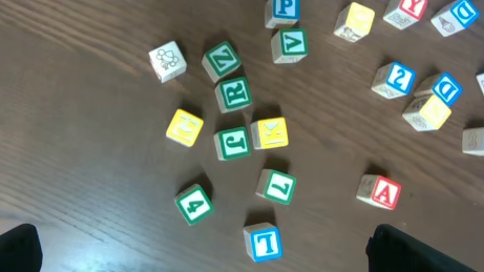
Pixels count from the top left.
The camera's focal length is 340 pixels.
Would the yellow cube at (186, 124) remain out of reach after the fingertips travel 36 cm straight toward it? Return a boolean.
false
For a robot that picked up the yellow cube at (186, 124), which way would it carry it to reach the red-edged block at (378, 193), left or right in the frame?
right
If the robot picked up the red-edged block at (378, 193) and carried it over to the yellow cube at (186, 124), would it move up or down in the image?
up
